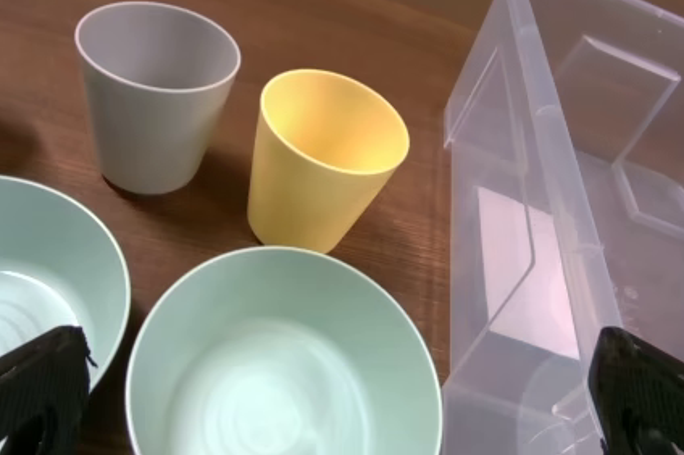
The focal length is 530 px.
Prompt: Still short of the green bowl at x=283, y=370 after the jaws advance 30 centimetres straight ahead?
(a) Yes
(b) No
Response: b

Prompt: What is the remaining forward travel for the fingers to reach the grey cup at x=160, y=58?
(a) 21.9 centimetres
(b) 11.6 centimetres
Response: a

Prompt: How far across, left or right, is the yellow cup at x=333, y=139 from the jaws, in centimeters?
Response: Left: 0.6 centimetres

